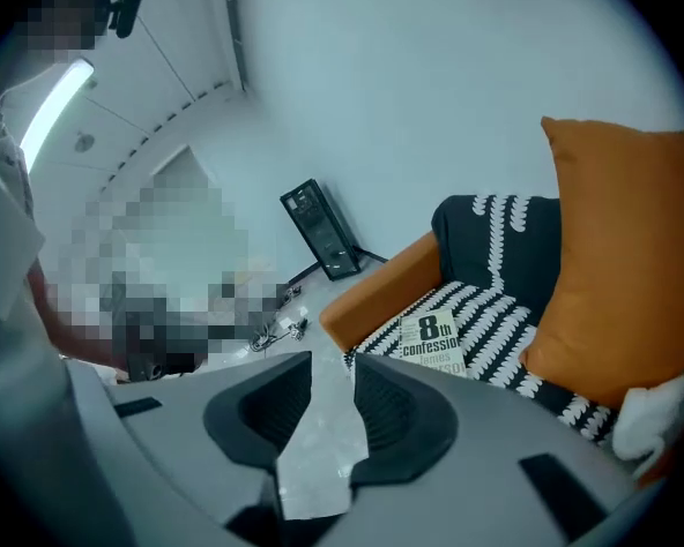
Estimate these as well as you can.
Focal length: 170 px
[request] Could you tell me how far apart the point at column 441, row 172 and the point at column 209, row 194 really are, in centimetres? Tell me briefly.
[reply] 254.3cm or so.
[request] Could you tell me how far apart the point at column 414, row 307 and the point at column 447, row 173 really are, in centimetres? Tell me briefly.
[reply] 52.3cm or so.
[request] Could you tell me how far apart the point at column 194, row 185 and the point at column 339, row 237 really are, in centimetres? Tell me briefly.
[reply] 207.3cm or so.
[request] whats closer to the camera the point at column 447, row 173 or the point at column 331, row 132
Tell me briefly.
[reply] The point at column 447, row 173 is closest.
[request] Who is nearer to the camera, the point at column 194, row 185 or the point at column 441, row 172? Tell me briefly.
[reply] The point at column 441, row 172, by the look of it.
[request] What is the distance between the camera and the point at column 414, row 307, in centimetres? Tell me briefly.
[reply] I'd say 63.6cm.
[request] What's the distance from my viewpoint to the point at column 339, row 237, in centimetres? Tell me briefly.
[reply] 170.0cm, roughly.
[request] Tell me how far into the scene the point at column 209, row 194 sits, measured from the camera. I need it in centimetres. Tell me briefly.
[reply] 182.2cm from the camera.
